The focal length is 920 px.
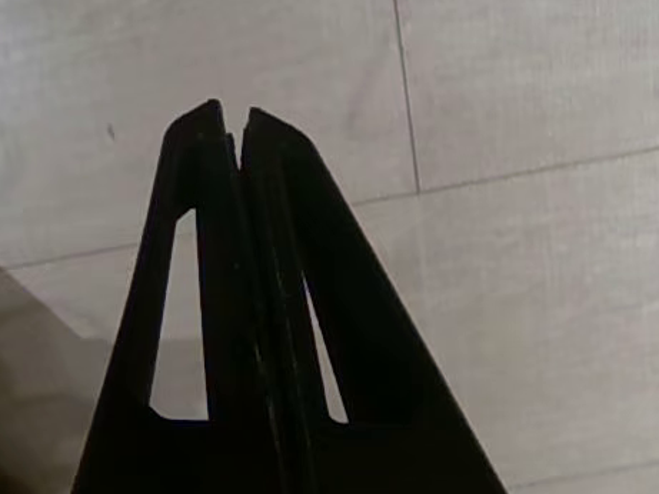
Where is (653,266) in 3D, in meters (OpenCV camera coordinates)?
(0.180, 0.010, 0.564)

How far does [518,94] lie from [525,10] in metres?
0.04

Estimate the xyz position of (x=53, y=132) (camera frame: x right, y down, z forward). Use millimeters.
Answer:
(-149, -62, 480)

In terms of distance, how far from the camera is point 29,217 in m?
0.49

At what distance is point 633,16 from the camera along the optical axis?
0.51 metres

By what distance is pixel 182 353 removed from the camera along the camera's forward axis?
532 millimetres

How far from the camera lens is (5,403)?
1.742 ft

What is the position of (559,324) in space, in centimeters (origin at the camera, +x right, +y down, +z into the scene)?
(12.9, 4.4, 56.8)

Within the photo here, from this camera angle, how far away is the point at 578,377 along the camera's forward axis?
583 millimetres

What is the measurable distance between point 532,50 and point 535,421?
0.734 feet

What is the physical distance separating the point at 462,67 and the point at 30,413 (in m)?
0.32

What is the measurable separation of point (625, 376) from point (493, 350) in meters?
0.08

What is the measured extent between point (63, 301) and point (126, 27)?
6.34 inches

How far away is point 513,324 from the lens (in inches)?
22.19

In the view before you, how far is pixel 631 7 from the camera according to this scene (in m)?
0.51

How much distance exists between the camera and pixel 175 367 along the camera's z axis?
0.54 m

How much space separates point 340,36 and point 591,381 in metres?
0.26

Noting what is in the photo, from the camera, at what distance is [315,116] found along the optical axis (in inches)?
19.72
